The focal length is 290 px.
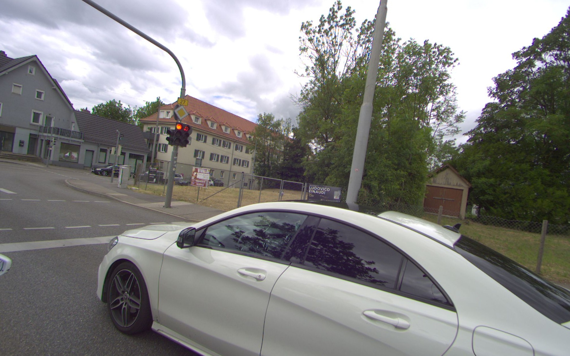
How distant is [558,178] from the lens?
2041 centimetres

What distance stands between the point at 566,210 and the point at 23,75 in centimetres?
5275

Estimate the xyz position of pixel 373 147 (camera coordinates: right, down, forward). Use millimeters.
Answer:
(3118, -1334, 10472)

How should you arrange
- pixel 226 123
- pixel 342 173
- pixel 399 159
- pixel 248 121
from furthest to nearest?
pixel 248 121
pixel 226 123
pixel 342 173
pixel 399 159

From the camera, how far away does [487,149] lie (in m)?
21.0

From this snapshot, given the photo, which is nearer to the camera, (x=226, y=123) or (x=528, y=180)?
(x=528, y=180)

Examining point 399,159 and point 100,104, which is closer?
point 399,159

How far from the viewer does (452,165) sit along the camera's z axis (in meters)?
22.3

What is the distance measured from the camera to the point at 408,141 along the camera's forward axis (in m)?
11.7

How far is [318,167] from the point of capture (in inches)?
1141

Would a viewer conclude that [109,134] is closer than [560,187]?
No

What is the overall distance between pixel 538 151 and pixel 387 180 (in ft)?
54.0

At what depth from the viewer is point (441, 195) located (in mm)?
21887

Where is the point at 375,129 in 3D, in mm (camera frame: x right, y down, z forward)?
(3264, -1996, 10685)

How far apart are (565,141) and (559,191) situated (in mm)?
4116

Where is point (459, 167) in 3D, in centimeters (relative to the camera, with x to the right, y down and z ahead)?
(1281, -132, 2171)

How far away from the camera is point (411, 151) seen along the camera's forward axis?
12.0 meters

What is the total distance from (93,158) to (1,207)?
117ft

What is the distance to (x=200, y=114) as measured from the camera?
52417 millimetres

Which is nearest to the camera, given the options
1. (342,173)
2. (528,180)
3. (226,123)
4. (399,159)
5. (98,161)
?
(399,159)

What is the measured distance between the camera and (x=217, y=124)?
57491 mm

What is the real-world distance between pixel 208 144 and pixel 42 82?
24.5 m

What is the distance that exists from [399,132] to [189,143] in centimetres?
899
